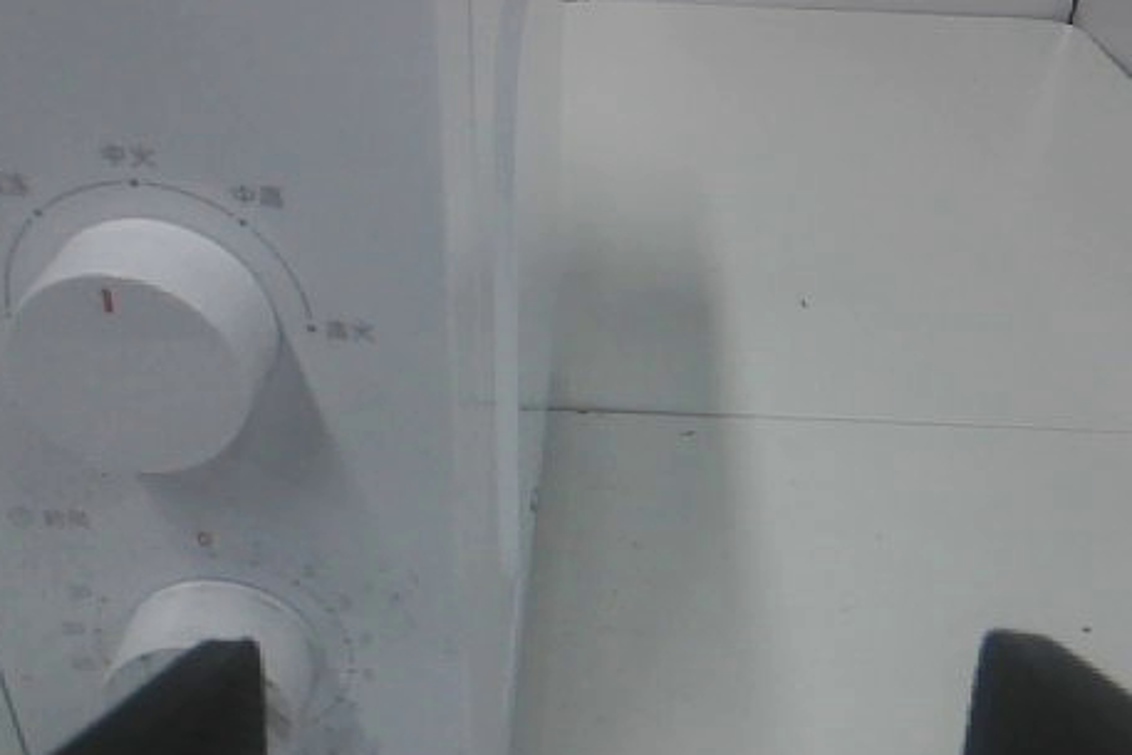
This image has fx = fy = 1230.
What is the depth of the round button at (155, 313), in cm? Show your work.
Physical span ≈ 3.9 cm
Endpoints: (85, 456), (195, 234)
Apparent span = √((195 − 85)² + (456 − 234)²) = 248 px
Distance from the camera = focal length × physical span ÷ apparent span = 1230 × 3.9 ÷ 248 = 19.3 cm
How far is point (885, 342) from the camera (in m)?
0.568
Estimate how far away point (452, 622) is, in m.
0.237
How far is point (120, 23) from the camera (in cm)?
17.5
